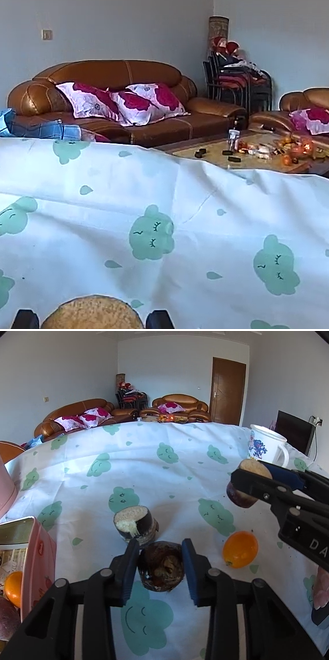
Measured from the camera, the farther of the spot at (298, 51) and the spot at (130, 80) is the spot at (298, 51).
Measured from the camera, the farther of the spot at (131, 12) and the spot at (108, 304) is the spot at (131, 12).
Measured from the camera, the farther of the spot at (72, 49) and the spot at (24, 232) is the spot at (72, 49).
The spot at (197, 233) appears at a camera distance of 0.34 m.
